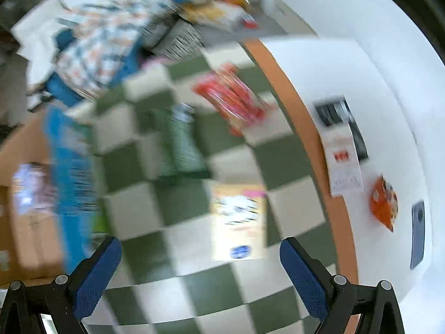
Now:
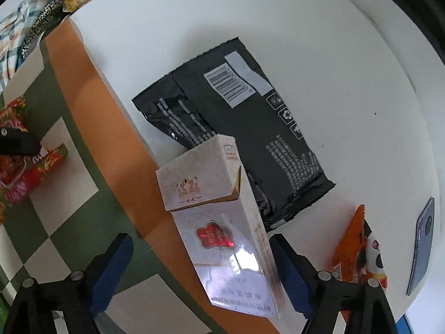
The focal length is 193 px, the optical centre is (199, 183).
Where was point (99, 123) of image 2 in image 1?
[295, 111]
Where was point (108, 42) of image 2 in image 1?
[294, 80]
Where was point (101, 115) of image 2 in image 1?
[295, 108]
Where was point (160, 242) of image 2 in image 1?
[312, 159]
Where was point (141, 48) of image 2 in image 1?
[308, 91]
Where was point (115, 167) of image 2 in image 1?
[300, 128]
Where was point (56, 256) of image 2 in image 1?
[255, 156]
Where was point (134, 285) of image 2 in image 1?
[297, 176]
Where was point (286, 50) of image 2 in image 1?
[351, 111]
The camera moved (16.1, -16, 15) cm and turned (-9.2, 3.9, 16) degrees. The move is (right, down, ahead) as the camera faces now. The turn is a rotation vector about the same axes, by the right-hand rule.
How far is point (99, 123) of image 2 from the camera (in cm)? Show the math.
Match in image 1: (295, 111)
Lens distortion: too large to triangulate
Estimated depth ≈ 10.9 cm
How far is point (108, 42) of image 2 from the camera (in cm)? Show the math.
Match in image 1: (294, 80)
Lens distortion: too large to triangulate
Estimated depth ≈ 10.6 cm
